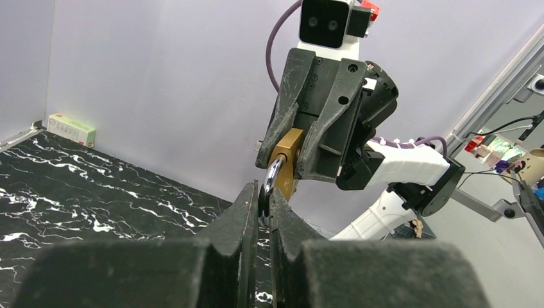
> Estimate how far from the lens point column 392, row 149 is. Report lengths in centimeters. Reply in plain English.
The estimated depth of point column 392, row 149 from the camera is 41.3 centimeters.
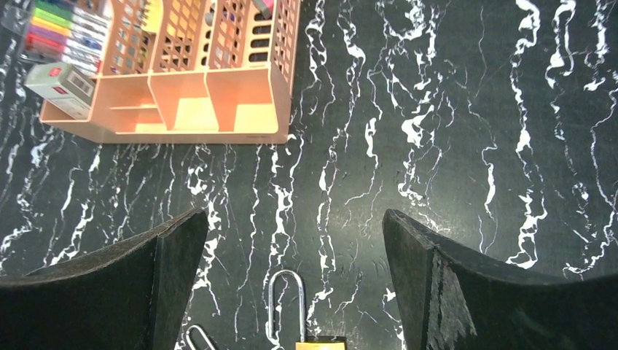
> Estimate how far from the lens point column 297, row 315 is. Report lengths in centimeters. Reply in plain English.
The estimated depth of point column 297, row 315 from the camera is 38.1 centimeters.
